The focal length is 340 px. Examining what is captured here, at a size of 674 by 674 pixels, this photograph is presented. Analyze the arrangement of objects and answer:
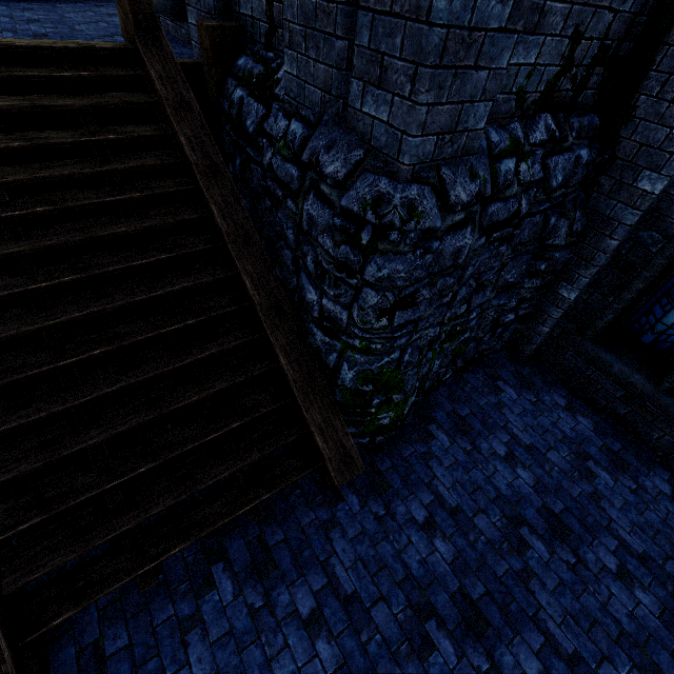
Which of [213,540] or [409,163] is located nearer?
[409,163]

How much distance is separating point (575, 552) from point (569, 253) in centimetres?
357

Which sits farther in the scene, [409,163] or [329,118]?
[329,118]

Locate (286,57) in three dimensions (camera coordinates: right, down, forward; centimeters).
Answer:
(-47, -262, 316)

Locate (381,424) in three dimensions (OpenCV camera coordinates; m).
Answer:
(0.55, 1.08, 4.16)

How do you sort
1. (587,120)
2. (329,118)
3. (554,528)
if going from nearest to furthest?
(329,118) → (587,120) → (554,528)

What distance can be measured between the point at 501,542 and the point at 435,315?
8.65 ft

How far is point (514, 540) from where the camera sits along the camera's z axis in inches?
148

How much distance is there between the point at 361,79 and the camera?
8.17 feet

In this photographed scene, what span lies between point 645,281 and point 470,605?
4.17m

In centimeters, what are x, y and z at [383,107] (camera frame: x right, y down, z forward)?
(34, -164, 241)

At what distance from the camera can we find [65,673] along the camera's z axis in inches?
108

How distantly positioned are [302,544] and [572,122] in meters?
5.27

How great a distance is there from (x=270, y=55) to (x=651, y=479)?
7.05 metres

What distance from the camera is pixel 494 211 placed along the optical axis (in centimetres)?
316

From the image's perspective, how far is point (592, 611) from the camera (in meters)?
3.40

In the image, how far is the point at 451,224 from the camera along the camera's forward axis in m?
2.87

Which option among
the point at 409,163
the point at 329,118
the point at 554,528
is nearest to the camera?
the point at 409,163

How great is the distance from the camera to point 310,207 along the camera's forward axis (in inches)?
125

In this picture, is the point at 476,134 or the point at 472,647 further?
the point at 472,647

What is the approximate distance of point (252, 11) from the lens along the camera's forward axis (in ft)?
12.8

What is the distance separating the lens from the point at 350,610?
3211 mm

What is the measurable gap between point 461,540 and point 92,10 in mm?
12473
